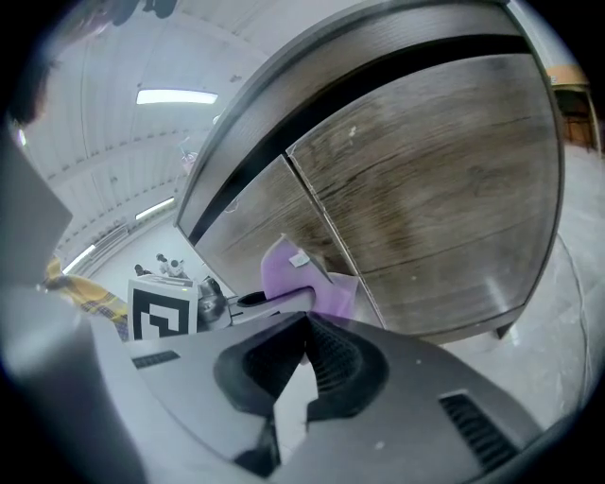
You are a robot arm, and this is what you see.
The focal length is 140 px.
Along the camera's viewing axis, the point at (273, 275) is 0.170m out.
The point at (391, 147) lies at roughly 0.114m from the camera.
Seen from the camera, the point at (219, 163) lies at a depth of 0.183m.
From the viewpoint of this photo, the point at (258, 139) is 0.148m away.
